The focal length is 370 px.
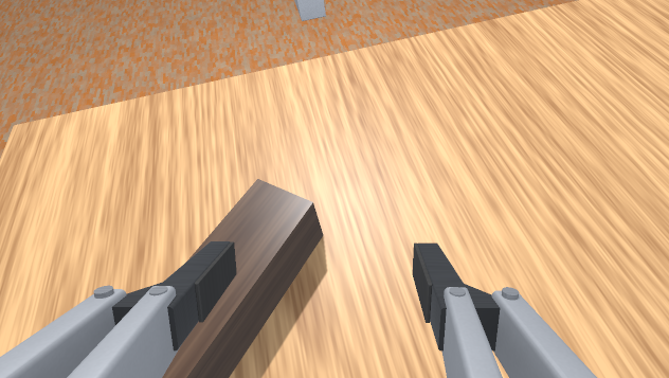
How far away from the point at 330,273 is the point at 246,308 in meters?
0.052

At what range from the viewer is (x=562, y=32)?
0.317m

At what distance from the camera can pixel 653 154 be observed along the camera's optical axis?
229mm

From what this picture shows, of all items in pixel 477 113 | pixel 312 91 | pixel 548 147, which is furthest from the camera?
pixel 312 91

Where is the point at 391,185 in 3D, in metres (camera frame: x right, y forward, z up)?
(0.038, 0.242, 0.002)

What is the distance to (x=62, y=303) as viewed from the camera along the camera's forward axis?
22.4 cm

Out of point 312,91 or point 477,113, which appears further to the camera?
point 312,91

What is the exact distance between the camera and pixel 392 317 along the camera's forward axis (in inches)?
7.55

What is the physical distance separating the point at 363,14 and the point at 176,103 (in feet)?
5.664

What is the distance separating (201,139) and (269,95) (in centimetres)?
6.4

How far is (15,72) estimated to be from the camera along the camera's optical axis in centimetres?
185.3

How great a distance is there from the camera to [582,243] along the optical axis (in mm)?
200

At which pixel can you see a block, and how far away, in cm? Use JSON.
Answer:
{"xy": [259, 285], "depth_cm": 18.0}

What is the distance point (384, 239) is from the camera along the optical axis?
219 mm

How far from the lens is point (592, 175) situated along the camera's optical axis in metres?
0.226

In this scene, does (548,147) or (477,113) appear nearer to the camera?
(548,147)

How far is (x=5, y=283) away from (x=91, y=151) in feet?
0.338

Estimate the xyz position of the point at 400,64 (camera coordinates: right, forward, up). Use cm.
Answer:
(5.8, 31.7, 10.7)
